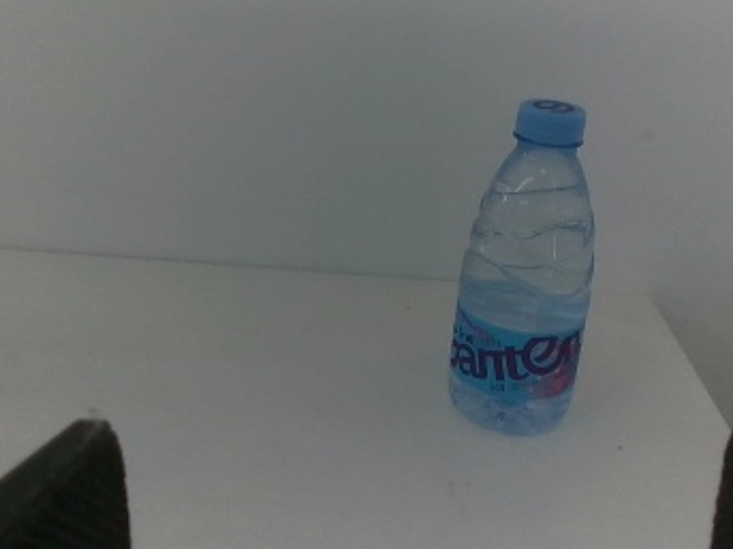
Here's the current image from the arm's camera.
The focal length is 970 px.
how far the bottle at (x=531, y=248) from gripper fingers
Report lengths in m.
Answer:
0.33 meters
